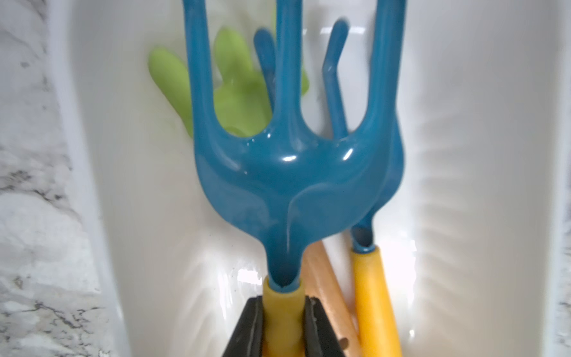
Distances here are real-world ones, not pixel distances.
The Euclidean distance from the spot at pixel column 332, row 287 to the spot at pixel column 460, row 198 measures 101 millimetres.
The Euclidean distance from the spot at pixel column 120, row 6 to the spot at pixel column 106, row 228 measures 115 millimetres.
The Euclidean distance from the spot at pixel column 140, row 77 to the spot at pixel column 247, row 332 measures 129 millimetres.
